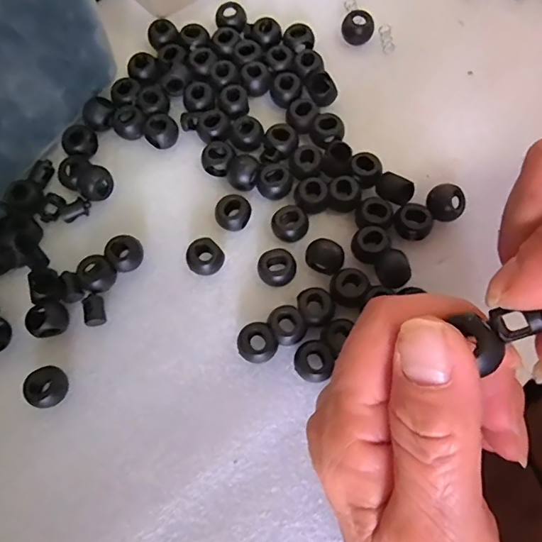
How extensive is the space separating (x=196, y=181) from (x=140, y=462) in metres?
0.15

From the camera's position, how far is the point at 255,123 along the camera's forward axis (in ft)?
0.85

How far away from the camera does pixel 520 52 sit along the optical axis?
0.923 ft

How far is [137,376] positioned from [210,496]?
6.7cm

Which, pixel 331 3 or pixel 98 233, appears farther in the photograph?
pixel 331 3

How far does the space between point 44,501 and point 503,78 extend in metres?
0.34

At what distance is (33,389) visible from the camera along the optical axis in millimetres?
223

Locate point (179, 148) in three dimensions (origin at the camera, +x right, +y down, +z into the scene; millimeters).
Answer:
(-53, -71, 268)

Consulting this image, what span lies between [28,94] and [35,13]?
0.130 feet

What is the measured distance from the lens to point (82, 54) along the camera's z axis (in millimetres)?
250

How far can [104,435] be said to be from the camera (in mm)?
225

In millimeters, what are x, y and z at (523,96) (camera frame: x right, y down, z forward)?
(147, -102, 270)

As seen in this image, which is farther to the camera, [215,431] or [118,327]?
[118,327]

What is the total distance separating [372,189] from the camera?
24.1 cm

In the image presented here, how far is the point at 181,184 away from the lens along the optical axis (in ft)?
0.86

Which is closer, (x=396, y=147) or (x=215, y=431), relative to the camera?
(x=215, y=431)

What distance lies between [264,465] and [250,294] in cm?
8.0

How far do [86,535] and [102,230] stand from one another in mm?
150

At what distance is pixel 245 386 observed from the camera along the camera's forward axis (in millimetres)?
220

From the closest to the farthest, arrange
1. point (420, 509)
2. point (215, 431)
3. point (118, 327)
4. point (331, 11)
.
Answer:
point (420, 509) < point (215, 431) < point (118, 327) < point (331, 11)

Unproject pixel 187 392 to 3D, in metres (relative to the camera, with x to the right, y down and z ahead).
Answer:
(-0.040, 0.059, 0.225)

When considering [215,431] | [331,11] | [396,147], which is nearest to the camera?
[215,431]

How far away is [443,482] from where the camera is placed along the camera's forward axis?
0.12 m
